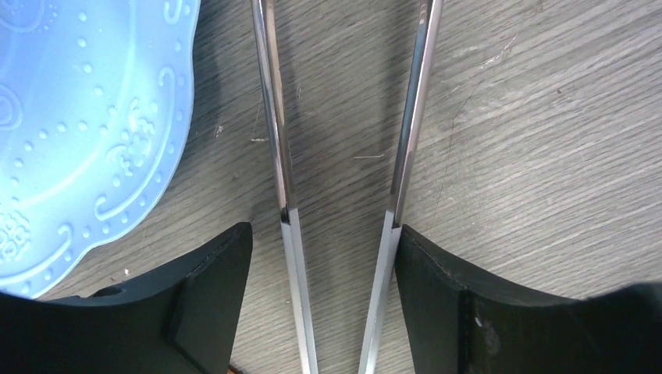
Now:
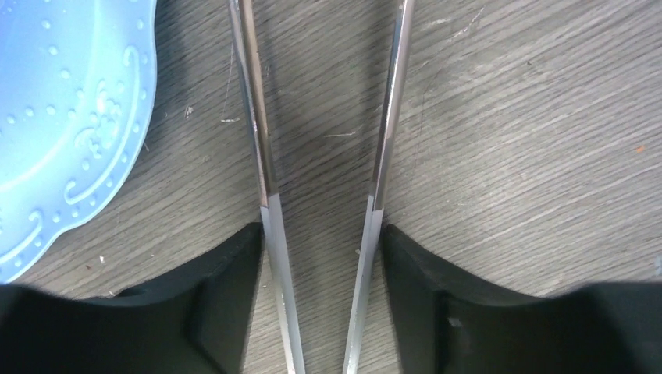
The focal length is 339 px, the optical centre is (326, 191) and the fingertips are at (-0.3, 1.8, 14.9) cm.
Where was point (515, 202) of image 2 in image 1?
[540, 226]
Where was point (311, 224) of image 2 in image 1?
[337, 243]
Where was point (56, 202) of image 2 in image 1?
[86, 218]
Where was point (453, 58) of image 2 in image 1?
[484, 85]
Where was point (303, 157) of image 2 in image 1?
[331, 178]
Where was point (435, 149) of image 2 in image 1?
[463, 173]
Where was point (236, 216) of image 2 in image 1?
[263, 233]
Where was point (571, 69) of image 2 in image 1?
[600, 98]
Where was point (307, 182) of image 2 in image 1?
[335, 202]
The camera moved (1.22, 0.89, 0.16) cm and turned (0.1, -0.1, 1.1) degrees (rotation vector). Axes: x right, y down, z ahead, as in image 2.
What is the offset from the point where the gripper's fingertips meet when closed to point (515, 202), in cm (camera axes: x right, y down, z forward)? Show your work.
Match in image 1: (540, 226)
Lens distortion: small
Corrected for the turn = (540, 226) rotated by (-0.1, 0.1, -1.1) degrees = (542, 223)
Disparity in x = 542 - 515 = 27 px
Pixels from centre = 542 - 326 = 216 px
Depth = (focal length · move right - pixels from centre · move ahead) / disparity = (339 · 1.22 - 216 · 0.16) / 27 = (413.58 - 34.56) / 27 = 379.02 / 27 = 14.0 cm
Right of the camera = (x - centre x) · depth / focal length = (515 - 326) · 14.0 / 339 = 7.8 cm
Down from the camera = (y - centre y) · depth / focal length = (202 - 191) · 14.0 / 339 = 0.5 cm
From the fingertips = (right, down, depth) - fingertips = (7.8, 0.5, 14.0) - (-0.3, 1.8, 14.9) = (8.1, -1.3, -0.9) cm
Between the fingers? no
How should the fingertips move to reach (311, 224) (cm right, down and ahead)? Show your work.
Match in image 1: (337, 243)
Lens distortion: small
Corrected for the turn = (337, 243) rotated by (-0.1, 0.1, -1.1) degrees = (339, 243)
Disparity in x = 339 - 311 = 28 px
Pixels from centre = 339 - 326 = 13 px
Depth = (focal length · move right - pixels from centre · move ahead) / disparity = (339 · 1.22 - 13 · 0.16) / 28 = (413.58 - 2.08) / 28 = 411.5 / 28 = 14.7 cm
Right of the camera = (x - centre x) · depth / focal length = (311 - 326) · 14.7 / 339 = -0.7 cm
Down from the camera = (y - centre y) · depth / focal length = (224 - 191) · 14.7 / 339 = 1.4 cm
From the fingertips = (right, down, depth) - fingertips = (-0.7, 1.4, 14.7) - (-0.3, 1.8, 14.9) = (-0.4, -0.4, -0.2) cm
Between the fingers? yes
